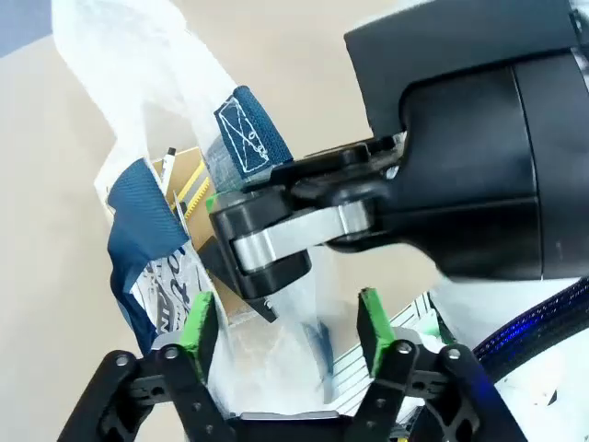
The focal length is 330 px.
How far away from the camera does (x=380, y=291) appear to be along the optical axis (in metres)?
0.54

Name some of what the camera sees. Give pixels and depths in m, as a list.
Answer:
- yellow-striped packet (191, 181): 0.398 m

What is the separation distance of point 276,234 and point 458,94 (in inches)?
2.48

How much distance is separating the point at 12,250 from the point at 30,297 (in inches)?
2.45

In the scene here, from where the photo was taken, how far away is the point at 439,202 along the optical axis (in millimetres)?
82

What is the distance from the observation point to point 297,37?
0.46 meters

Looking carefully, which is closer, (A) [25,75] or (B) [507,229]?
(B) [507,229]

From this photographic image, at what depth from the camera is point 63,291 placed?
0.33 m

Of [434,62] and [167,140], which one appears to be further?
[167,140]

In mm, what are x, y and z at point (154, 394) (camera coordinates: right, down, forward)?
(-43, 52, 88)

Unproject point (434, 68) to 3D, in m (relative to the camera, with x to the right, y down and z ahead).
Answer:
(0.038, -0.042, 0.077)

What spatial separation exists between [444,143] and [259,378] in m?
0.45

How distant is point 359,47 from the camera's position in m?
0.09

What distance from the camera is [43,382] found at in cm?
30.8

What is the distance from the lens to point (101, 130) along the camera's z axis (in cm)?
34.8

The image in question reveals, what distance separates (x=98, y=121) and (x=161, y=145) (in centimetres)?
8.9

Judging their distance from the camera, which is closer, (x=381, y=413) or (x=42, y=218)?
(x=381, y=413)

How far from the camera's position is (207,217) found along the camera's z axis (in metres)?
0.40
